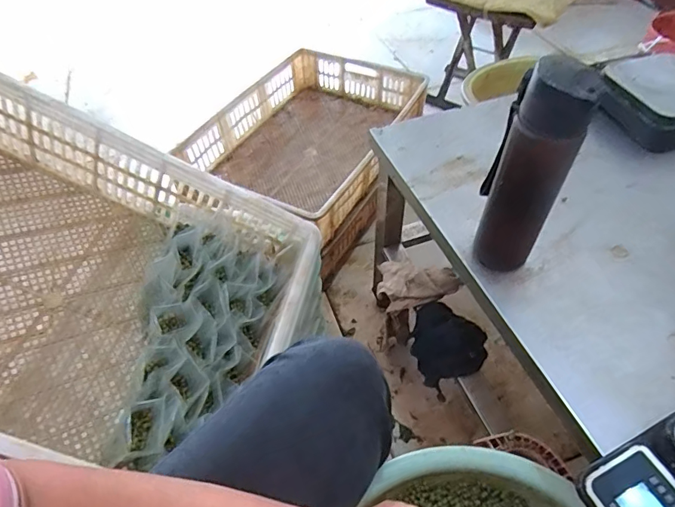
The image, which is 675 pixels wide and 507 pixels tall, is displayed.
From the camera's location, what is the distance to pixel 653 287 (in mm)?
518

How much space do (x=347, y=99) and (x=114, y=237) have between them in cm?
85.0

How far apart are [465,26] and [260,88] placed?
70.9 cm

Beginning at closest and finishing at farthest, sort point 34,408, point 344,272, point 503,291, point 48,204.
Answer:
1. point 503,291
2. point 34,408
3. point 48,204
4. point 344,272

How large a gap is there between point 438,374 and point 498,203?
0.348m

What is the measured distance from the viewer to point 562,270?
0.535 metres

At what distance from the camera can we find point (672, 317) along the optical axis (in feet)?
1.613

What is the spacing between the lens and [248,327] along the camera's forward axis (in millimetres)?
724

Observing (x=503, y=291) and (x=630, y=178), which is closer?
(x=503, y=291)

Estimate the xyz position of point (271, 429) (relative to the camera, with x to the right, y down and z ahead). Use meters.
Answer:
(-0.055, 0.148, 0.388)

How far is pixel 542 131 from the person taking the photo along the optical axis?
1.380 ft

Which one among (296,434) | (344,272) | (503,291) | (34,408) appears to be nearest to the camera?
(296,434)

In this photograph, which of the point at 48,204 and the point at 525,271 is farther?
the point at 48,204

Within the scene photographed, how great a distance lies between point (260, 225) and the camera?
796 millimetres

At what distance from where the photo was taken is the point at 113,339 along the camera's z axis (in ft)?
2.278

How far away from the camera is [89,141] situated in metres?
0.715

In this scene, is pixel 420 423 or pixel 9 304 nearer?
pixel 9 304

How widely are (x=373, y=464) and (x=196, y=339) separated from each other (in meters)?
0.342

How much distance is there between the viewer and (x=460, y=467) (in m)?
0.512

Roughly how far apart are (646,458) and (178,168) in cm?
67.4

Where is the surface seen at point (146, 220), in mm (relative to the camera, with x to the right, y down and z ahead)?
(-343, -58, 830)

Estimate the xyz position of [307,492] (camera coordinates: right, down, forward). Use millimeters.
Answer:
(-24, 193, 374)

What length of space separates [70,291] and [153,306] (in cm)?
16.9
